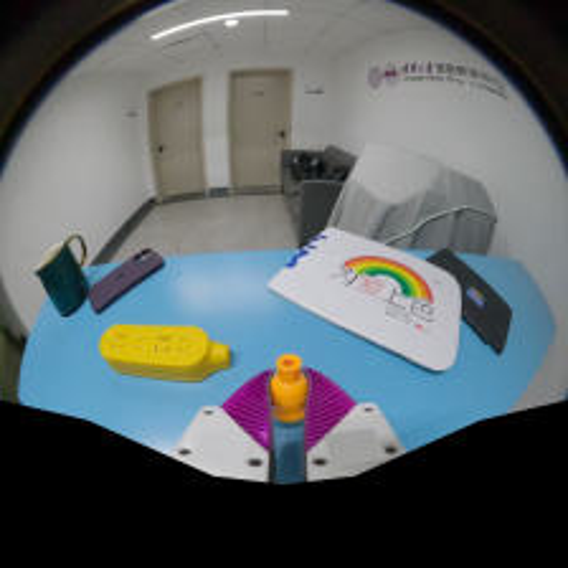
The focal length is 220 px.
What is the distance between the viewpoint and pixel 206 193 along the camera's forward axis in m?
3.16

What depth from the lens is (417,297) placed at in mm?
294

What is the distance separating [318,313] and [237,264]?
0.537 ft

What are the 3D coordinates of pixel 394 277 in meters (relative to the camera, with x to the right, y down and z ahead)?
(0.179, -0.009, 0.332)

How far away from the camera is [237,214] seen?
263.4 centimetres

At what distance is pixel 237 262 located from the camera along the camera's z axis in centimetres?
37.4

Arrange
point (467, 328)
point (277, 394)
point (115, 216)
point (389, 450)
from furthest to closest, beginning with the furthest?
point (115, 216) > point (467, 328) > point (277, 394) > point (389, 450)

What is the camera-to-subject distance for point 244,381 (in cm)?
21.7

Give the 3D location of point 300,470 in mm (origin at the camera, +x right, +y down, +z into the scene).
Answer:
(15, 170, 145)

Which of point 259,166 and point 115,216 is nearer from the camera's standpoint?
point 115,216

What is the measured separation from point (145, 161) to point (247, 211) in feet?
6.50

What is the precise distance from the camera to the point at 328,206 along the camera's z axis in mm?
1566

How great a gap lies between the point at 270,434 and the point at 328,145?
345.9cm

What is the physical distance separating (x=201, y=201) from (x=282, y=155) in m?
1.38

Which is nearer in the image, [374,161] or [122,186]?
[374,161]

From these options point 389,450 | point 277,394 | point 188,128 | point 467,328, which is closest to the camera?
point 389,450

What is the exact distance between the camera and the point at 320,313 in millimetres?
286

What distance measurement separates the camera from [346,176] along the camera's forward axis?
1.88 m

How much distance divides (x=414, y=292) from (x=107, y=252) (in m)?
2.81

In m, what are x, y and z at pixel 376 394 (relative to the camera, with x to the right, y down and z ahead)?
(0.100, 0.121, 0.205)

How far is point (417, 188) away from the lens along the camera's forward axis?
57.6cm

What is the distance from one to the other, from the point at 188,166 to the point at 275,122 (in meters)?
1.50

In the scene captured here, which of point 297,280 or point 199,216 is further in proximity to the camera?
point 199,216
